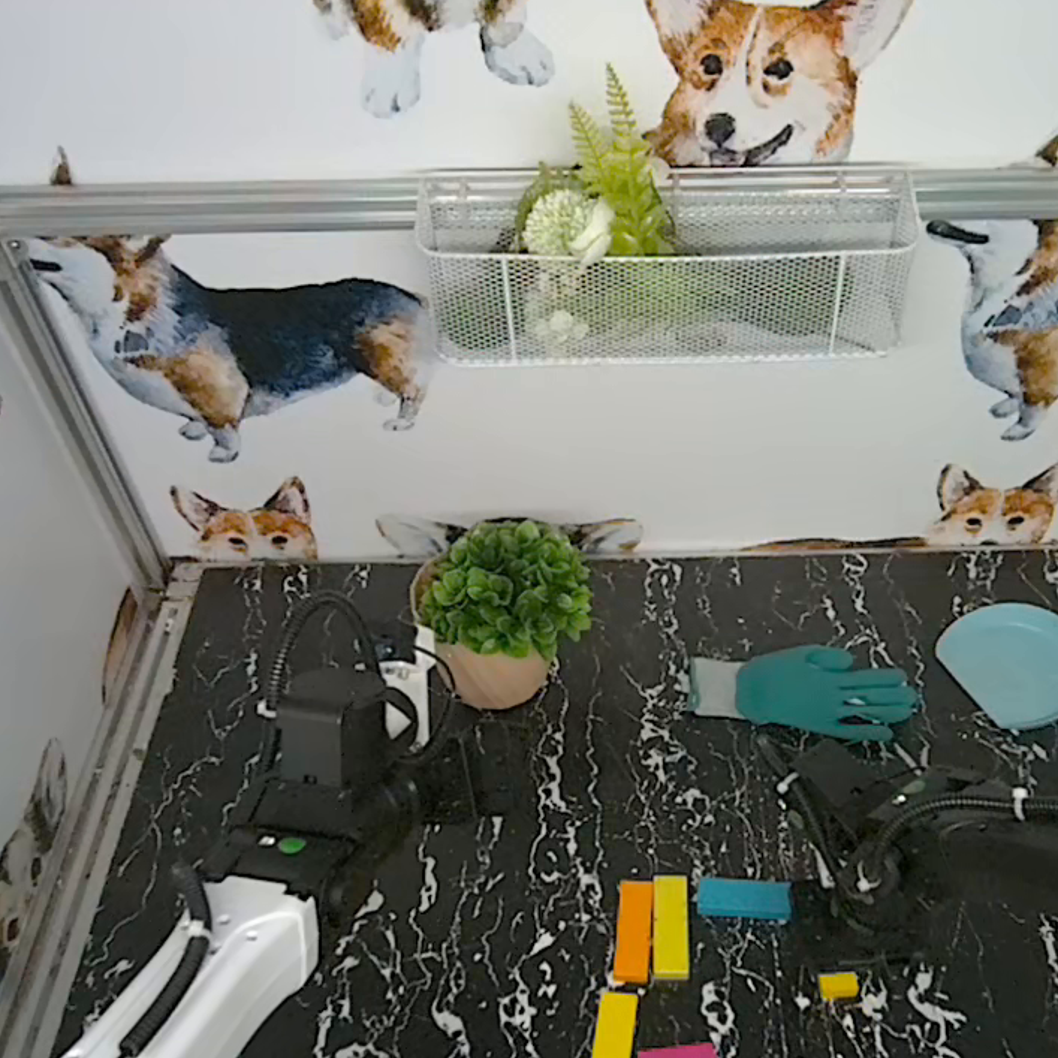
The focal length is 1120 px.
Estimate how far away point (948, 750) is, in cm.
107.8
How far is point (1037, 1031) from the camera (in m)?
0.900
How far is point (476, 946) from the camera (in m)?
0.950
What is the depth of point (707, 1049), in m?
0.888
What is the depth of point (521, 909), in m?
0.970
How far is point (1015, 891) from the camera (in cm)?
62.5
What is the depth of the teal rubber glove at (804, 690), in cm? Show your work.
Actual size ~ 22.9 cm
Opposite edges: (688, 682), (920, 699)
Size in the image = sqrt((920 - 688)**2 + (699 - 682)**2) = 233 px
Distance from the camera = focal length * actual size / size in the image = 1120 * 22.9 / 233 = 110.1 cm
